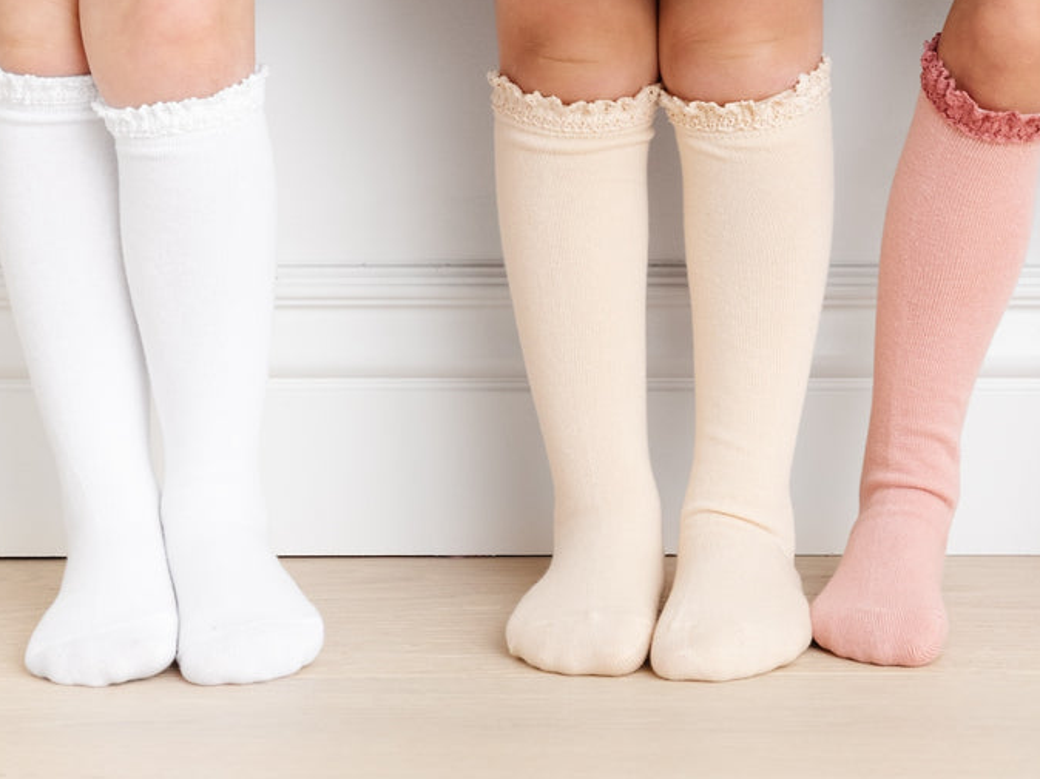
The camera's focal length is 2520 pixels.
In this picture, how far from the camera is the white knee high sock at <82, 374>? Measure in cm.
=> Looks like 124 cm.
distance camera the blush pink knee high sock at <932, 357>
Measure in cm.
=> It's roughly 127 cm from the lens.
